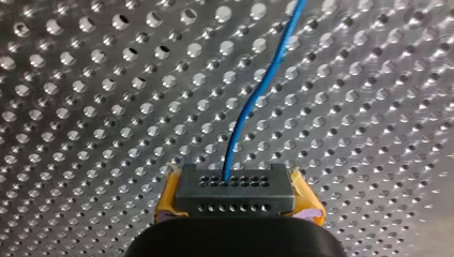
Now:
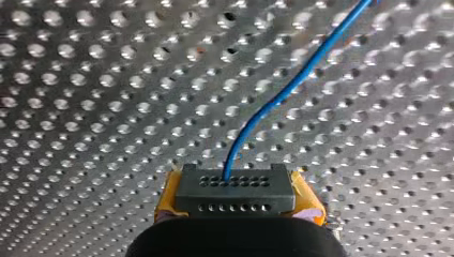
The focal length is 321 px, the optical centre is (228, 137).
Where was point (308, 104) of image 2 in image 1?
[142, 144]
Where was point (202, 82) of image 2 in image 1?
[49, 136]
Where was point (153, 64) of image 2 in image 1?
[4, 125]
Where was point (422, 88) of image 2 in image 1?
[221, 125]
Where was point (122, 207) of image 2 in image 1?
[23, 244]
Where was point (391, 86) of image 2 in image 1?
[197, 125]
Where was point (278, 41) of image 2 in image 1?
[96, 100]
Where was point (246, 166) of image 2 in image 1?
[114, 198]
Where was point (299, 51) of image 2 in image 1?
[115, 106]
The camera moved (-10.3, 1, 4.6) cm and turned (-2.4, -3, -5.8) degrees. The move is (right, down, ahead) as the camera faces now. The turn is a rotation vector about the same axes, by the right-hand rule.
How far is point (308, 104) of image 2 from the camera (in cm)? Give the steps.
Match in image 1: (142, 144)
Lens distortion: small
Corrected for the turn = (142, 144) rotated by (2.4, 3, 5.8) degrees = (160, 123)
Shift in x = 160 - 308 = -148 px
Pixels from centre = 160 - 228 = -68 px
Depth = (focal length * move right - pixels from centre * move ahead) / shift = (321 * (-10.3) - (-68) * 4.6) / (-148) = (-3306.3 - (-312.8)) / (-148) = -2993.5 / (-148) = 20.2 cm
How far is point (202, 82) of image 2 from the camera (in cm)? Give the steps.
Match in image 1: (49, 136)
Lens distortion: small
Corrected for the turn = (49, 136) rotated by (2.4, 3, 5.8) degrees = (72, 106)
Shift in x = 72 - 202 = -130 px
Pixels from centre = 72 - 228 = -156 px
Depth = (focal length * move right - pixels from centre * move ahead) / shift = (321 * (-10.3) - (-156) * 4.6) / (-130) = (-3306.3 - (-717.6)) / (-130) = -2588.7 / (-130) = 19.9 cm
